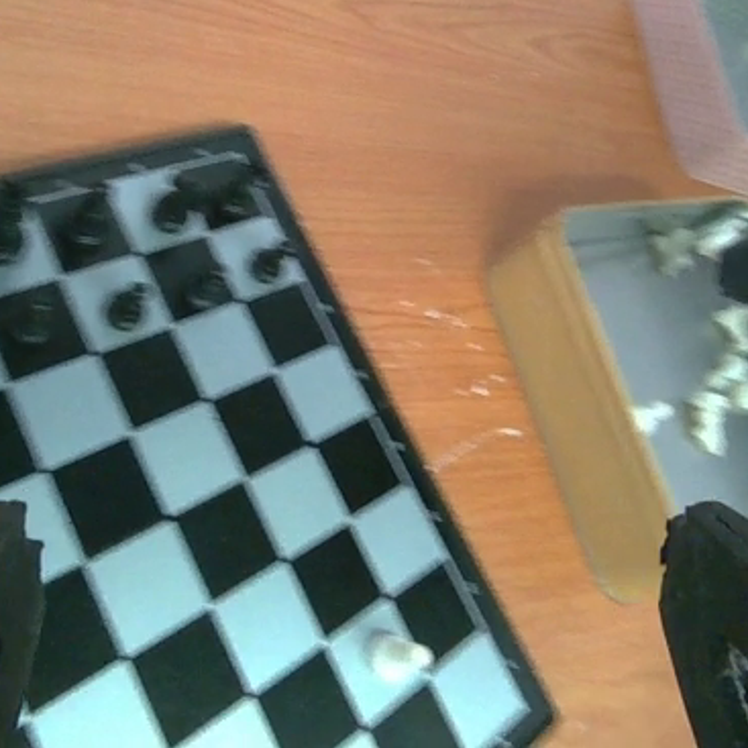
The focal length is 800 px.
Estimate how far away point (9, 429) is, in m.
0.260
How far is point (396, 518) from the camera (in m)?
0.315
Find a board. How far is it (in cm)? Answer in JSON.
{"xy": [237, 516], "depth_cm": 28.5}
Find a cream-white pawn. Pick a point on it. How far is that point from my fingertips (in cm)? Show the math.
Where the fingertips would meet: pixel (353, 555), depth: about 9.5 cm
Cream-white pawn: pixel (396, 657), depth: about 27.9 cm
Ahead = object depth - fingertip depth = 27.9 - 9.5 = 18.4 cm
Right of the fingertips: about 1.8 cm
Down from the fingertips: about 10.4 cm
Distance = sqrt(ahead^2 + right^2 + down^2) = sqrt(18.4^2 + 1.8^2 + 10.4^2) = 21.2 cm
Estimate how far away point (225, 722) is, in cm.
25.4
